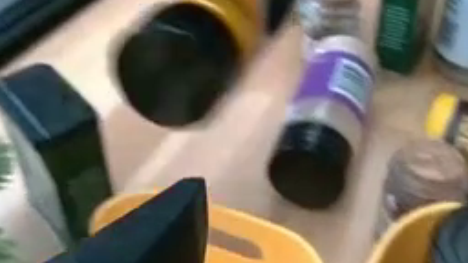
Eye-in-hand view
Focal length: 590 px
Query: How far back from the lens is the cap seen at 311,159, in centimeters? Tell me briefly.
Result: From the viewpoint of this photo, the cap seen at 311,159 is 31.0 cm away.
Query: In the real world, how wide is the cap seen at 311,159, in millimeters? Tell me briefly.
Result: To grasp the cap seen at 311,159, the gripper must open about 39 mm.
